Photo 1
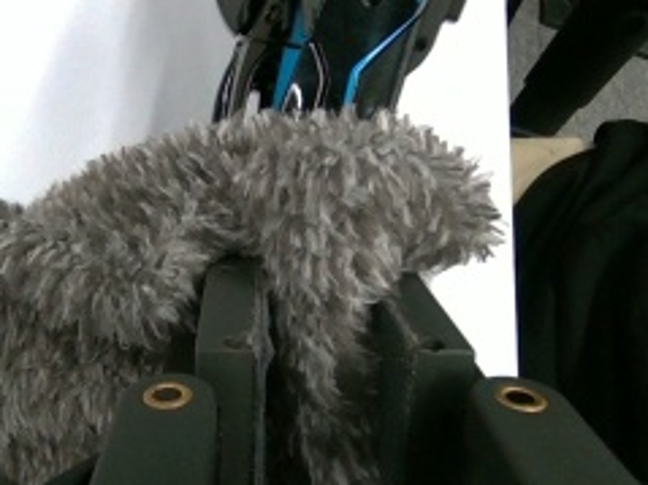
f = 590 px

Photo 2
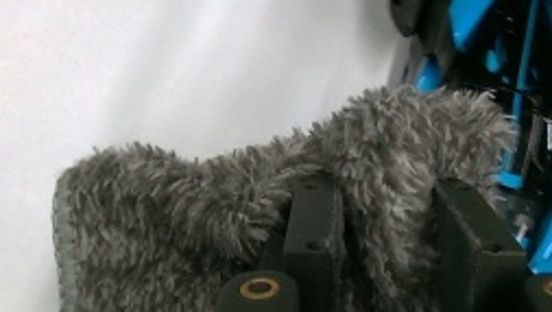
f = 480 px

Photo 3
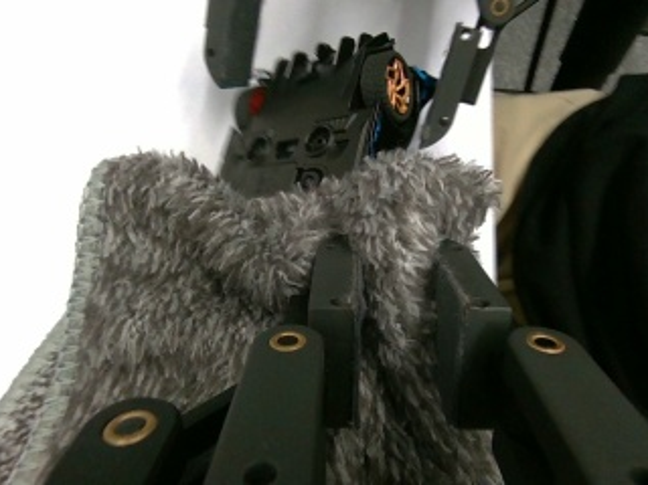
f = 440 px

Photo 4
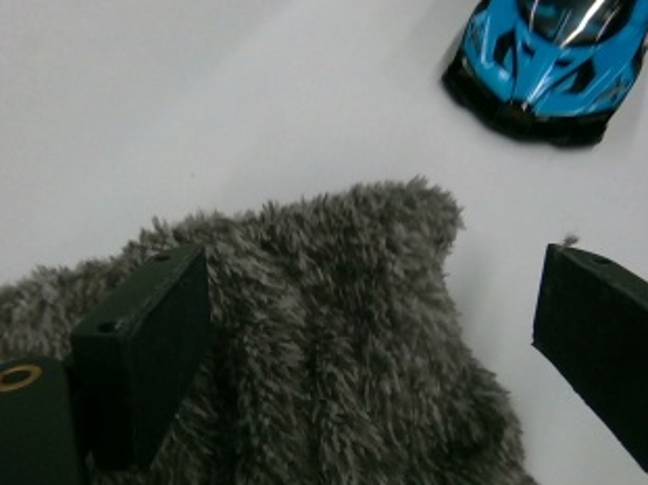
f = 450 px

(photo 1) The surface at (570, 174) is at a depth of 0.37 meters.
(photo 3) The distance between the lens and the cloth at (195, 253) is 0.11 meters.
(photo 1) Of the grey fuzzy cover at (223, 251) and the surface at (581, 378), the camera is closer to the grey fuzzy cover at (223, 251).
